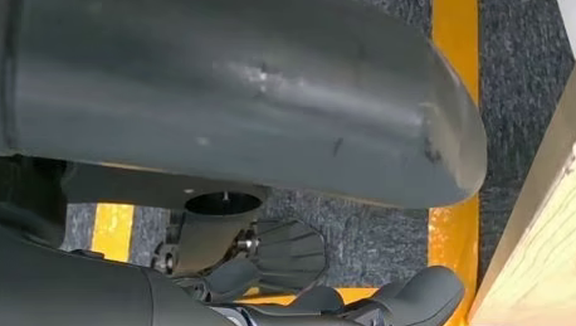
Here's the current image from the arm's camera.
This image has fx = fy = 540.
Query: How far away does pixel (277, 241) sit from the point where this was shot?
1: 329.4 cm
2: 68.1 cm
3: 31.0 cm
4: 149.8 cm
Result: 2
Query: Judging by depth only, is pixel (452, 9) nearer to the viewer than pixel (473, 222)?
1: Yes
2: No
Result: 2
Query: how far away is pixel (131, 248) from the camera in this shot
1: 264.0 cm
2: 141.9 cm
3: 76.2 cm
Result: 3
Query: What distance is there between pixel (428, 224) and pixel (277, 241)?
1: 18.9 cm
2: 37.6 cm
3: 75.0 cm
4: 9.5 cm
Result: 1
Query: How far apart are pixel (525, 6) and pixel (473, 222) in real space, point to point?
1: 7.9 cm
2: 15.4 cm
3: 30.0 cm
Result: 3
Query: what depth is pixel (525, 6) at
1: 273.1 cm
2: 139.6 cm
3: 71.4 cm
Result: 3
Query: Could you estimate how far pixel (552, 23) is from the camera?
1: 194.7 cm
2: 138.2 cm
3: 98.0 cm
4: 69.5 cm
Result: 4
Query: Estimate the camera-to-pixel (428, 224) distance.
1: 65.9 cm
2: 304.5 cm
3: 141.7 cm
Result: 1
